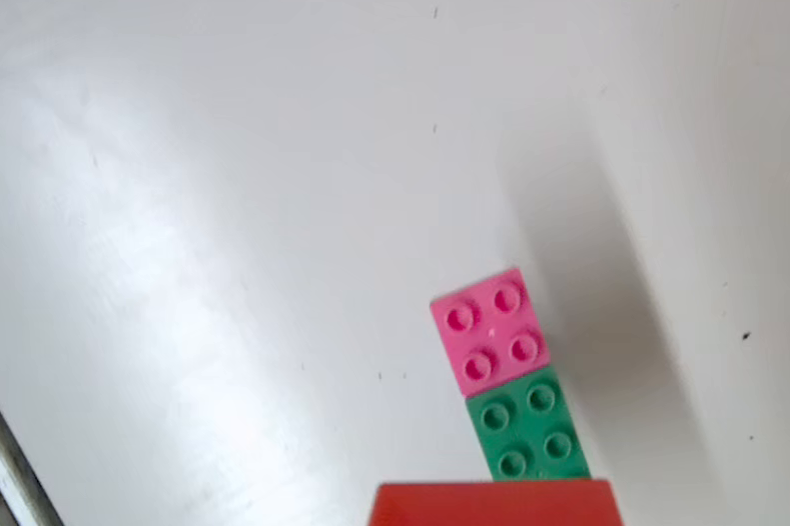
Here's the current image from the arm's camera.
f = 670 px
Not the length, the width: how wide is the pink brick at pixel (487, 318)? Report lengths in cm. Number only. 3.2
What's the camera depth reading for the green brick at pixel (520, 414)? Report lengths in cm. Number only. 23.1
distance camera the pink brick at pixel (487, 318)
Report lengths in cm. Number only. 22.7
